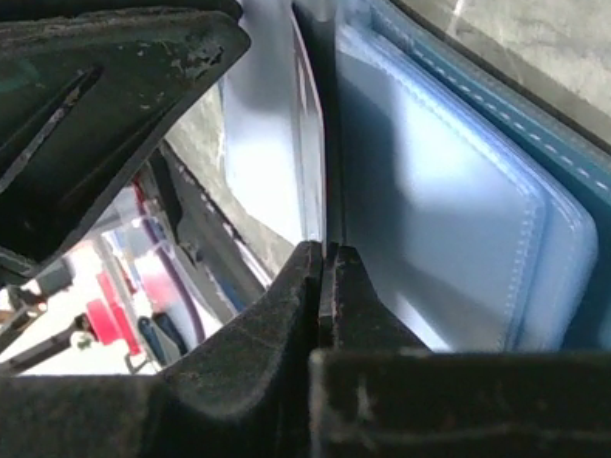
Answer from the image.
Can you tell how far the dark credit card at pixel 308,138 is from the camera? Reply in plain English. The estimated depth of the dark credit card at pixel 308,138 from the camera is 0.168 metres.
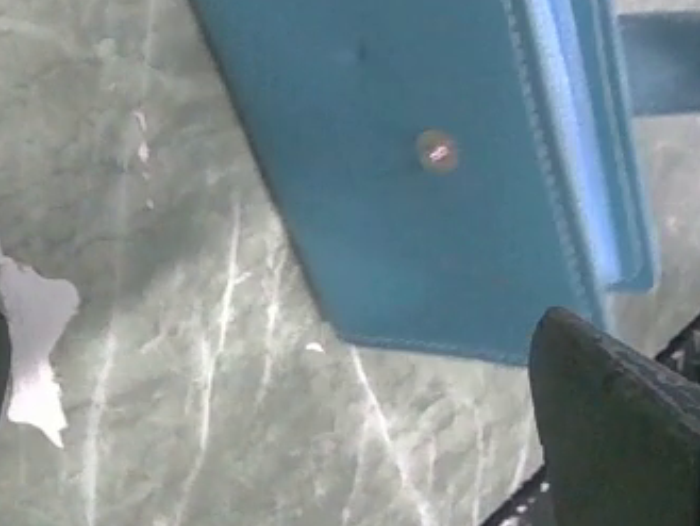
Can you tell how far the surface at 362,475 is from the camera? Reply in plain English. The estimated depth of the surface at 362,475 from the camera is 0.251 metres.
